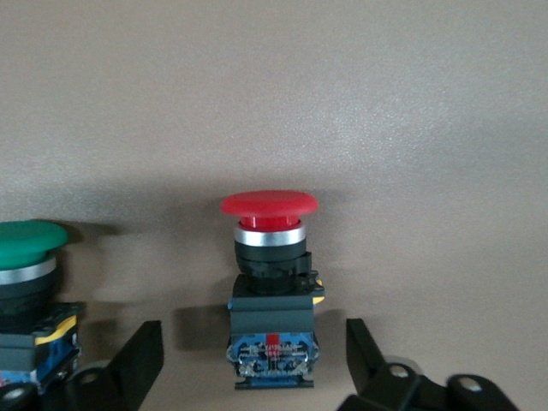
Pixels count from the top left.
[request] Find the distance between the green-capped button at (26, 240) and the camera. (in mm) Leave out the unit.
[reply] 130
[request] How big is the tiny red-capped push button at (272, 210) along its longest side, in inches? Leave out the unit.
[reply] 1.5
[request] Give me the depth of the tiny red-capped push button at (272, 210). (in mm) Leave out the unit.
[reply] 126
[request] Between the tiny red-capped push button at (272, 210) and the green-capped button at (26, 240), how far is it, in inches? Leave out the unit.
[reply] 3.9
